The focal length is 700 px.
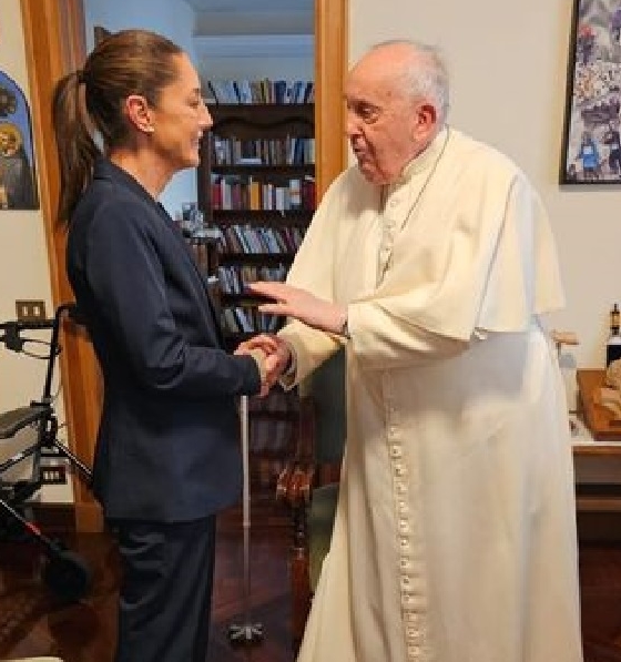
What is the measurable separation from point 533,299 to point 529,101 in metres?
1.10

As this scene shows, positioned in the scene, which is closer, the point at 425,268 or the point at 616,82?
the point at 425,268

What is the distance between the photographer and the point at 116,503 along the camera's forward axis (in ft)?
4.61

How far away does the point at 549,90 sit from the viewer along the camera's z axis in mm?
2292

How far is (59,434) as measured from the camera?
2.77m

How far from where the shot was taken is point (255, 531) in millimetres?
2859

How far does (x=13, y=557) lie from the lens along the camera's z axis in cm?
267

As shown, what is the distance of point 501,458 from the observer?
1502mm

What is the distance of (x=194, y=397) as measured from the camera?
138cm

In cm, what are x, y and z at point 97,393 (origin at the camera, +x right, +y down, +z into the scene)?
(-82, 24, 269)

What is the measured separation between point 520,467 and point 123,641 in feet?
3.05

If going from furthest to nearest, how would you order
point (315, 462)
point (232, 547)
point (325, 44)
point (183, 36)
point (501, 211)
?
point (183, 36), point (232, 547), point (325, 44), point (315, 462), point (501, 211)

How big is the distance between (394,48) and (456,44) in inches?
39.7

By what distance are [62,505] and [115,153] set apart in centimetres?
187

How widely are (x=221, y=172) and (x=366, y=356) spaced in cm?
482

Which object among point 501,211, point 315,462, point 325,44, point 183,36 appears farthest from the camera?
point 183,36

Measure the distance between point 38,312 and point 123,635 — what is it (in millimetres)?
1466

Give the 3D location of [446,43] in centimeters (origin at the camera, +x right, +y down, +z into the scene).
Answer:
(44, -94, 228)

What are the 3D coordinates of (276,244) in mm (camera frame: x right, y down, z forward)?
(-285, -730, 5908)

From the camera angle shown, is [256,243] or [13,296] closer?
[13,296]

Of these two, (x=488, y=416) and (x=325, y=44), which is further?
(x=325, y=44)

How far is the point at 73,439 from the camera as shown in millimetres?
2717

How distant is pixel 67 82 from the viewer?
135cm
